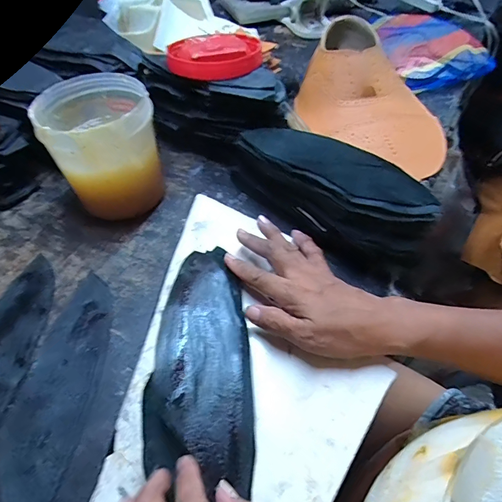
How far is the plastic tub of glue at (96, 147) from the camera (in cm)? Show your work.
Endpoints: (102, 72), (102, 219)
Physical size ≈ 17.4 cm
Size in the image = 219 − 72 = 147 px
Focal length ≈ 370 px
Distance = focal length × physical size / size in the image = 370 × 17.4 / 147 = 43.8 cm
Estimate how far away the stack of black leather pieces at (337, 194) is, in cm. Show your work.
Endpoints: (235, 142), (425, 237)
Physical size ≈ 23.8 cm
Size in the image = √((425 − 235)² + (237 − 142)²) = 212 px
Distance = focal length × physical size / size in the image = 370 × 23.8 / 212 = 41.5 cm
